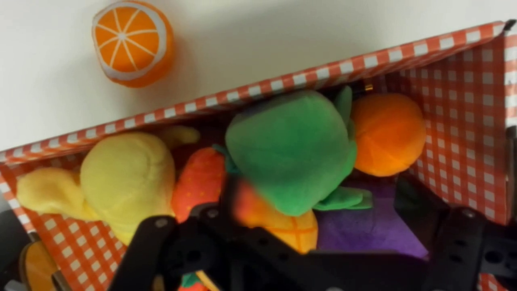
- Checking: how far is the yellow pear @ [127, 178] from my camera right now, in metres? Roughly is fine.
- about 0.15 metres
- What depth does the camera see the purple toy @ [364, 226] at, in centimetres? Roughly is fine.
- about 18 centimetres
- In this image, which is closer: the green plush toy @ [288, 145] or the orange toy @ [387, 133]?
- the green plush toy
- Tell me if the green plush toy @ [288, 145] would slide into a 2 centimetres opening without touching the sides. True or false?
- false
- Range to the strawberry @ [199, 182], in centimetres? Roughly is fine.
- about 16 centimetres
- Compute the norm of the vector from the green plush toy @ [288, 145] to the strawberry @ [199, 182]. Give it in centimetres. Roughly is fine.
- about 5 centimetres
